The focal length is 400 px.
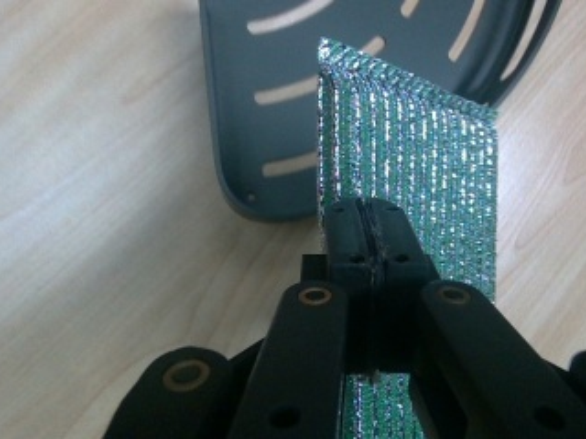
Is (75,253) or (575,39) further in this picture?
(575,39)

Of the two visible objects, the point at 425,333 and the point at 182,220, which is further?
the point at 182,220

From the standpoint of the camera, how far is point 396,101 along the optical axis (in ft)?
0.473

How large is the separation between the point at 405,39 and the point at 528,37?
86 mm

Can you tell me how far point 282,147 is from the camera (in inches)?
8.84

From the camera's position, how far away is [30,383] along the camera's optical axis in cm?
20.4

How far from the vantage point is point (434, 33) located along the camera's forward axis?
0.240m

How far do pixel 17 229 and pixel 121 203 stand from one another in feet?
0.163

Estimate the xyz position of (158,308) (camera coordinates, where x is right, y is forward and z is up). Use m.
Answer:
(-0.070, 0.214, -0.047)

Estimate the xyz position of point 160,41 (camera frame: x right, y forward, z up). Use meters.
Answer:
(-0.071, 0.218, 0.096)

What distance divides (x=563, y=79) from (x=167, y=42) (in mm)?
253

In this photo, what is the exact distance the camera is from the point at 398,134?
0.144 m

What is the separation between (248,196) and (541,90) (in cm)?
20.6

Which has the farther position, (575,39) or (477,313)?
(575,39)

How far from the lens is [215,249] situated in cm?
21.9

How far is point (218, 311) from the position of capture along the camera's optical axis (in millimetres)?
218

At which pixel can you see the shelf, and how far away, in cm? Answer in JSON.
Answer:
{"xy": [288, 55], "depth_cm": 22.7}

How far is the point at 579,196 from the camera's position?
25.1 cm
